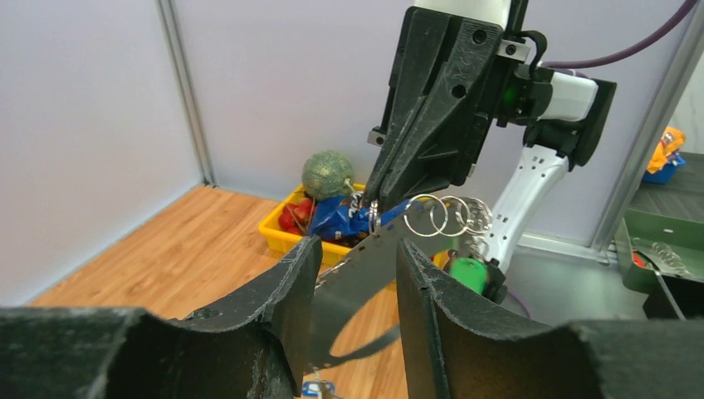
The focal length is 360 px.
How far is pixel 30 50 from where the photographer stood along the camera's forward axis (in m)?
0.602

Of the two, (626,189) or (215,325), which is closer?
(215,325)

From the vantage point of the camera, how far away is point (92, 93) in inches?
27.88

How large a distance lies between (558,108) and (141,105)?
0.838m

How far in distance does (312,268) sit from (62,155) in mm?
785

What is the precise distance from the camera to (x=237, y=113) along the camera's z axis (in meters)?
0.918

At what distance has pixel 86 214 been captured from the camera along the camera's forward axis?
73.8 centimetres

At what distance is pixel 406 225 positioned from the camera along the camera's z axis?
0.186m

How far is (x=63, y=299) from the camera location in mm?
651

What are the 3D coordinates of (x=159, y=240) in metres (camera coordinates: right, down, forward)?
(-0.443, 0.084, 0.796)

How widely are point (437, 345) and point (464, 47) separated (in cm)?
17.7

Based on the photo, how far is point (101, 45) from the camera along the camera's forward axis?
0.708 metres

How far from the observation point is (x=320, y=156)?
79.9 cm

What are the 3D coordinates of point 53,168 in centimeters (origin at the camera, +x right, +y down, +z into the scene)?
(-57.1, -6.5, 66.4)

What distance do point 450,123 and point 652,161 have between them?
2955 millimetres

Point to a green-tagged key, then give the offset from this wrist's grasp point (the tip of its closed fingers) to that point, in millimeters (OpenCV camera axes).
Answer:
(467, 273), offset (156, 82, 358)

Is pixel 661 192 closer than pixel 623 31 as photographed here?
No

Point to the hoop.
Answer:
(410, 224)

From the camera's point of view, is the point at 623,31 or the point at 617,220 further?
the point at 617,220
